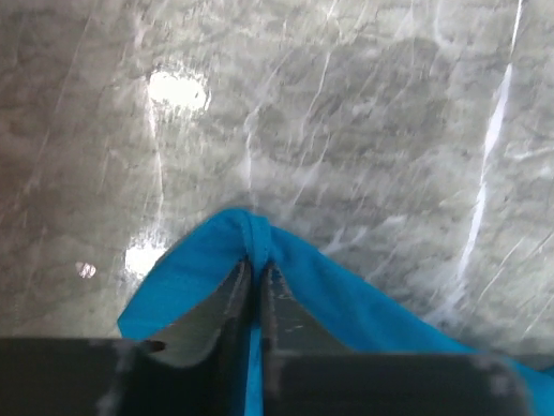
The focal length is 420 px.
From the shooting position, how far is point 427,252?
6.56 inches

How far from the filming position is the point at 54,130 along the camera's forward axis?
0.146 metres

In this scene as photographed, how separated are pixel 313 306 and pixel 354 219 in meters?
0.037

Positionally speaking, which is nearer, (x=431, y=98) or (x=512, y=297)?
(x=431, y=98)

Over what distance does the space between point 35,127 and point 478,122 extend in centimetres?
15.9

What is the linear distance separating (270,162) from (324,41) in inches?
1.80

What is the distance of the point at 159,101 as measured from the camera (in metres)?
0.146

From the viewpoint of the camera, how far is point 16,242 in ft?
0.502

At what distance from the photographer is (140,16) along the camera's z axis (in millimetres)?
140

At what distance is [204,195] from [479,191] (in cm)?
10.6

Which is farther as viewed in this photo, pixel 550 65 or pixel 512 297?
pixel 512 297

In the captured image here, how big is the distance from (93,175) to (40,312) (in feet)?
0.194

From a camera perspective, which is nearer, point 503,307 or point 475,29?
point 475,29

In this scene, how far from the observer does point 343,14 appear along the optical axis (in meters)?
0.144

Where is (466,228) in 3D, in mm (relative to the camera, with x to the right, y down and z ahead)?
(75, 8, 166)

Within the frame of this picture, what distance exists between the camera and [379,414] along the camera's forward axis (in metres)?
0.030

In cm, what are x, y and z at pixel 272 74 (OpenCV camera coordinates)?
(-0.2, -4.6, 14.7)

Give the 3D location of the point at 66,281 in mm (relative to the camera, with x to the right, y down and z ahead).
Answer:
(-80, 28, 158)

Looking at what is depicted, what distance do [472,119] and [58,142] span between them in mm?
150

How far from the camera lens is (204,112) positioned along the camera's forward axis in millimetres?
148

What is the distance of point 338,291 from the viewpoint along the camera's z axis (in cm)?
16.0
